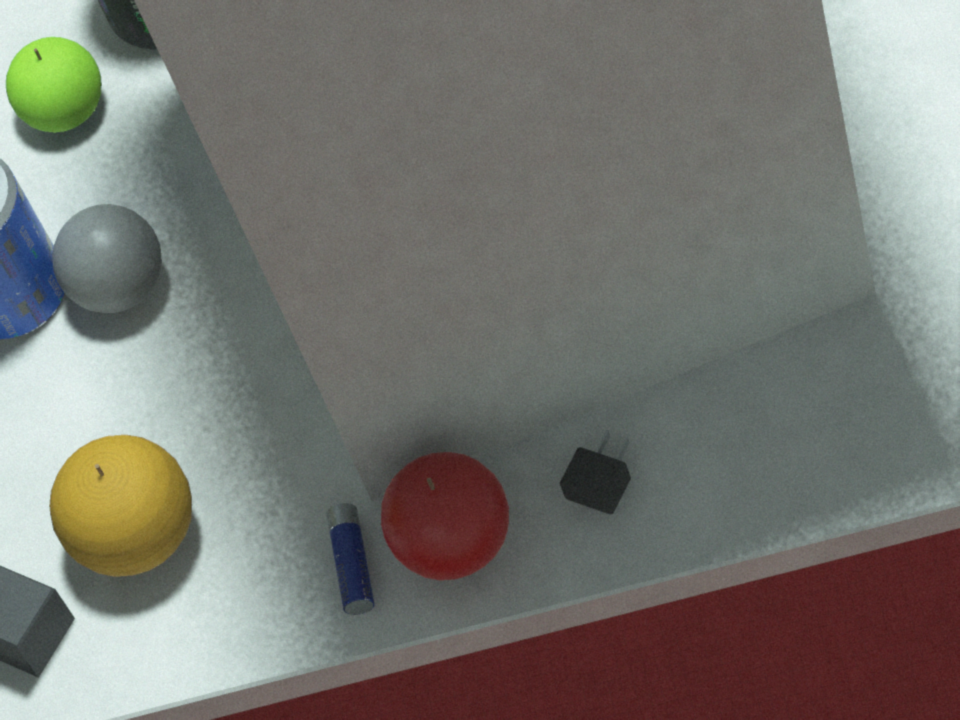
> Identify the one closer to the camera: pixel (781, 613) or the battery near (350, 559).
the battery near (350, 559)
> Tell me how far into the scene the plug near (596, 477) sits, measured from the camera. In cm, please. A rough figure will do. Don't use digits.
one hundred ninety-four centimetres
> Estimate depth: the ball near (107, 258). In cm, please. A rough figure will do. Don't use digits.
two hundred four centimetres
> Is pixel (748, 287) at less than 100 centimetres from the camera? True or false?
false
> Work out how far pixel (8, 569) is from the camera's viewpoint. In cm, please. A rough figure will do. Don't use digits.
one hundred ninety-seven centimetres
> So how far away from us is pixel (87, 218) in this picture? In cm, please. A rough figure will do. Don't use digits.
two hundred five centimetres
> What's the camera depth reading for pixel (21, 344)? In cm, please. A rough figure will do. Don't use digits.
two hundred ten centimetres
